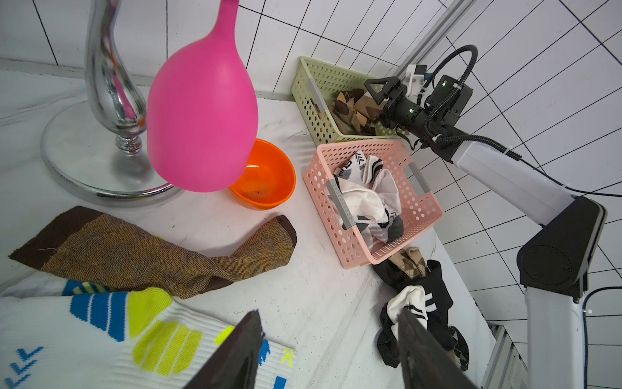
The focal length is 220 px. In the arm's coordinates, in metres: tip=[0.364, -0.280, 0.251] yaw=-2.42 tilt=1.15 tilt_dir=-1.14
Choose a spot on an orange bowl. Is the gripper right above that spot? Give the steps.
Orange bowl: pixel (264, 187)
Spot straight below the gripper: (217, 341)
Gap right in the picture ≈ 0.020 m
Gap up in the picture ≈ 0.205 m
Picture right, in the arm's axes = (cos(yaw), sin(yaw)) = (cos(-2.42), sin(-2.42)) = (-0.751, -0.661)
Picture up, in the arm's axes = (-sin(yaw), cos(yaw)) = (0.661, -0.751)
Move = gap right · picture right + gap up · picture up = 0.020 · (-0.751, -0.661) + 0.205 · (0.661, -0.751) = (0.120, -0.167) m
Target = tip + move = (0.364, -0.280) + (0.120, -0.167) = (0.484, -0.447) m
Distance to move = √(0.120² + (-0.167)²) = 0.206 m
Lined up (within 0.02 m)? 0.206 ≥ 0.02, so no
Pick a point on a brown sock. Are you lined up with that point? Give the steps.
Brown sock: pixel (89, 247)
Spot straight below the gripper: (217, 341)
Gap right in the picture ≈ -0.137 m
Gap up in the picture ≈ 0.066 m
Picture right, in the arm's axes = (cos(yaw), sin(yaw)) = (cos(-2.42), sin(-2.42)) = (-0.751, -0.661)
Picture up, in the arm's axes = (-sin(yaw), cos(yaw)) = (0.661, -0.751)
Move = gap right · picture right + gap up · picture up = -0.137 · (-0.751, -0.661) + 0.066 · (0.661, -0.751) = (0.147, 0.041) m
Target = tip + move = (0.364, -0.280) + (0.147, 0.041) = (0.511, -0.239) m
Distance to move = √(0.147² + 0.041²) = 0.153 m
Lined up (within 0.02 m)? 0.153 ≥ 0.02, so no
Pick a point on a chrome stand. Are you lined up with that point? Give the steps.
Chrome stand: pixel (96, 159)
Spot straight below the gripper: (217, 341)
Gap right in the picture ≈ -0.177 m
Gap up in the picture ≈ 0.162 m
Picture right, in the arm's axes = (cos(yaw), sin(yaw)) = (cos(-2.42), sin(-2.42)) = (-0.751, -0.661)
Picture up, in the arm's axes = (-sin(yaw), cos(yaw)) = (0.661, -0.751)
Move = gap right · picture right + gap up · picture up = -0.177 · (-0.751, -0.661) + 0.162 · (0.661, -0.751) = (0.240, -0.005) m
Target = tip + move = (0.364, -0.280) + (0.240, -0.005) = (0.604, -0.285) m
Distance to move = √(0.240² + (-0.005)²) = 0.240 m
Lined up (within 0.02 m)? 0.240 ≥ 0.02, so no
